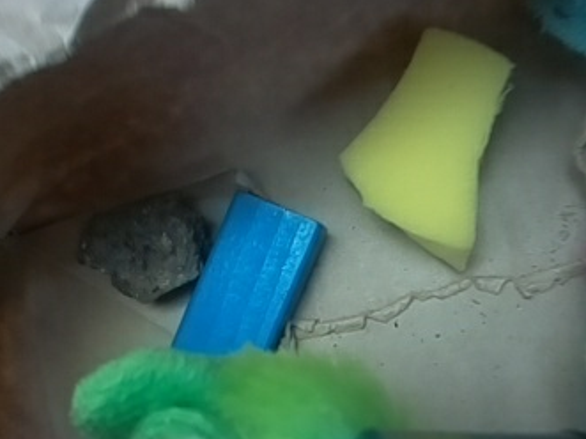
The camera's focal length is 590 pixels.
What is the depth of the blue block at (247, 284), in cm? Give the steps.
Physical size ≈ 2.9 cm
Opposite edges: (205, 267), (295, 305)
Apparent size = √((295 - 205)² + (305 - 267)²) = 98 px
Distance from the camera = focal length · physical size / apparent size = 590 · 2.9 / 98 = 17.5 cm
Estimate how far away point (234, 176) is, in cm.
18.8
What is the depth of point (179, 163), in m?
0.189
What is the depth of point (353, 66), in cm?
17.5
